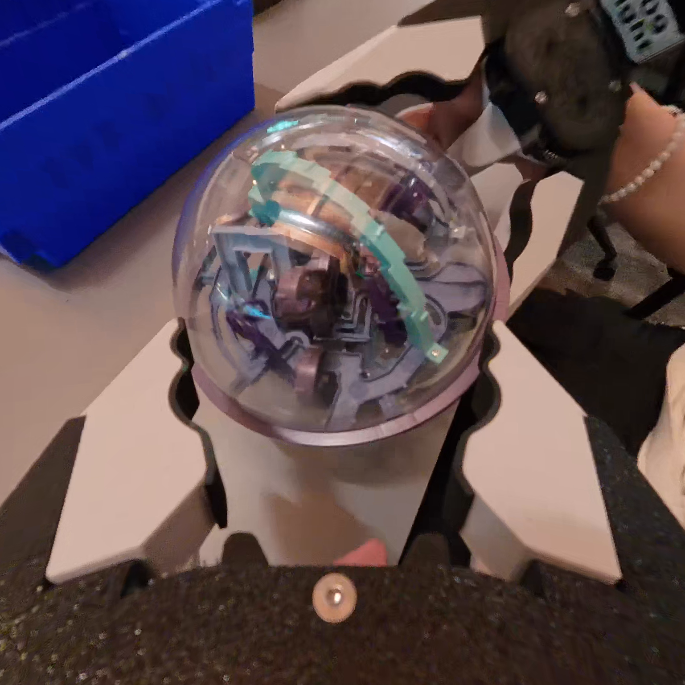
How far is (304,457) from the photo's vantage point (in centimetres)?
22.5

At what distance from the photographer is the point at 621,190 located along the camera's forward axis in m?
0.265

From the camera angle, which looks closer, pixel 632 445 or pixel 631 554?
pixel 631 554

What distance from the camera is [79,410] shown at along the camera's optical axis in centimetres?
23.2

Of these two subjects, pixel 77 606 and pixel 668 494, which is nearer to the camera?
pixel 77 606

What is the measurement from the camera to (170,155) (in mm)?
325

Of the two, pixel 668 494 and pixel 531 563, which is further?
pixel 668 494

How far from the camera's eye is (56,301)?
270mm

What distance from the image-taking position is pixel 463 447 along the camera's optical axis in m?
0.080

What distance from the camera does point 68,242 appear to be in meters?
0.277

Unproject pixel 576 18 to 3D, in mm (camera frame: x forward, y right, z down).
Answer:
(178, 112, -154)

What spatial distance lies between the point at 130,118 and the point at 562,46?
0.282 metres

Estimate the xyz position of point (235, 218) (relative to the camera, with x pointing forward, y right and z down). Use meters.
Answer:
(0.124, -0.037, -0.042)

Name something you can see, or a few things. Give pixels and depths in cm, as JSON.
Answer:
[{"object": "table", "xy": [2, 363], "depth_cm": 24.4}, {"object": "blue divided bin", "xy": [95, 108], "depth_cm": 24.5}, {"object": "maze ball", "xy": [326, 275], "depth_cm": 11.9}]

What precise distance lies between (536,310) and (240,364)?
0.344m

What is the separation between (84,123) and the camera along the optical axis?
24.3 cm

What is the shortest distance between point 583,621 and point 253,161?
0.477 feet

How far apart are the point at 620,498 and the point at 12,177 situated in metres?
0.325
